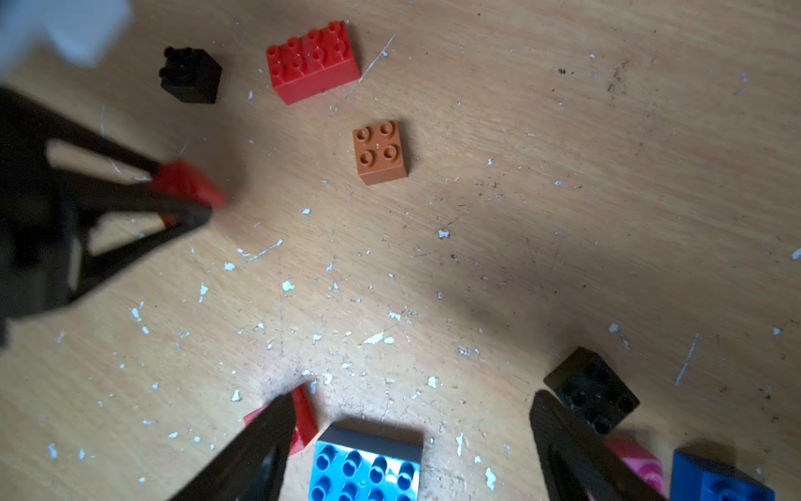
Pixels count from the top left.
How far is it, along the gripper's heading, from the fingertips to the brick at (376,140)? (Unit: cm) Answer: 13.7 centimeters.
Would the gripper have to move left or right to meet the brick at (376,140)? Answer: Left.
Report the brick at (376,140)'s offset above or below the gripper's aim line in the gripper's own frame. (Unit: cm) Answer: 6.4 centimeters up.
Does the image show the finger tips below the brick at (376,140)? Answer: Yes.
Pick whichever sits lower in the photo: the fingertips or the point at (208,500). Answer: The point at (208,500).
